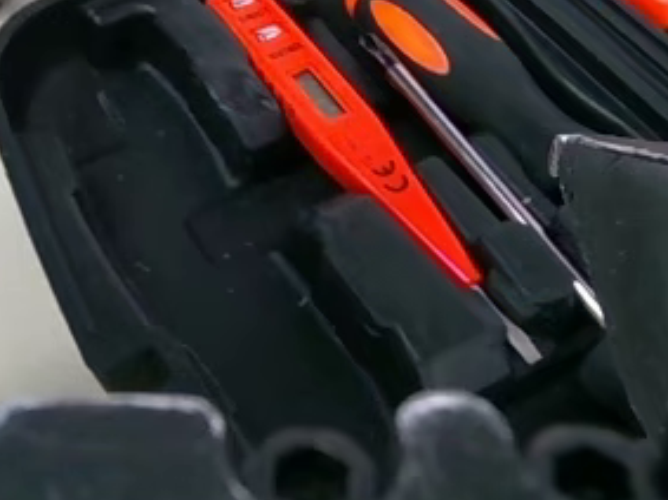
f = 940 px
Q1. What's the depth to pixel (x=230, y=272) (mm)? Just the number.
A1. 211

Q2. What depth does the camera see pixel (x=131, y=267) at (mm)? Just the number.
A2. 204

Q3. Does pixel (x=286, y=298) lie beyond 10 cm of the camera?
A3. Yes

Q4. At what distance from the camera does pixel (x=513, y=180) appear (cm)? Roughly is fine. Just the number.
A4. 22

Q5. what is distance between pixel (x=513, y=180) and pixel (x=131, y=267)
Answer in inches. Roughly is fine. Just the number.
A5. 4

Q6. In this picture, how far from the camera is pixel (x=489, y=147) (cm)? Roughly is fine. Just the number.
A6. 23

